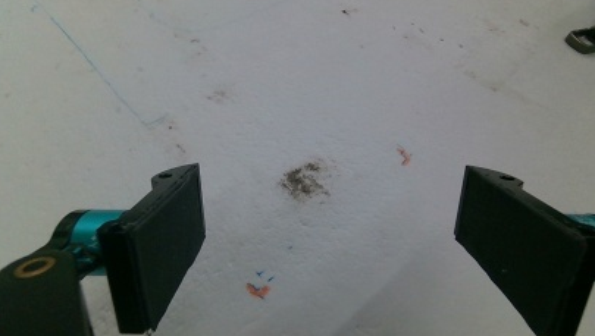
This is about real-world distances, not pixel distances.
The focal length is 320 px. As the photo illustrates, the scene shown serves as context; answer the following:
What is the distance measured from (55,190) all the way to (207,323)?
9.5 cm

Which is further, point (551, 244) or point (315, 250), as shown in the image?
point (315, 250)

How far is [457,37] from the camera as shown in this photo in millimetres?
239

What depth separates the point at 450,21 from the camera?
0.251 meters

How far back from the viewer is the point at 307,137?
0.173 m

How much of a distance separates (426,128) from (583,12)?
233 mm

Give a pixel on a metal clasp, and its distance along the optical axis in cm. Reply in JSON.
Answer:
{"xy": [589, 38], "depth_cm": 24.4}

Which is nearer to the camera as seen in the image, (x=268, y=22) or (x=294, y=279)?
(x=294, y=279)

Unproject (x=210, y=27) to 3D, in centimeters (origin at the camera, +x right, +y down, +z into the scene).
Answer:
(-6.1, -9.9, 22.3)

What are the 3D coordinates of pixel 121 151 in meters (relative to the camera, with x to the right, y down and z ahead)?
(-0.089, -0.008, 0.160)

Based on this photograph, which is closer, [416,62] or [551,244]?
[551,244]

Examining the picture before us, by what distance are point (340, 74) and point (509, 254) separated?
152 millimetres

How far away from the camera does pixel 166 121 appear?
0.173 m

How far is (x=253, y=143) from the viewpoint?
6.64 inches

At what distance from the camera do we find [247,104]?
0.184 meters

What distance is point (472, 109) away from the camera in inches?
7.66

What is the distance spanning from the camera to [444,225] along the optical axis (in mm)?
150

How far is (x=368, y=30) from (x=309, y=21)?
1.73 inches
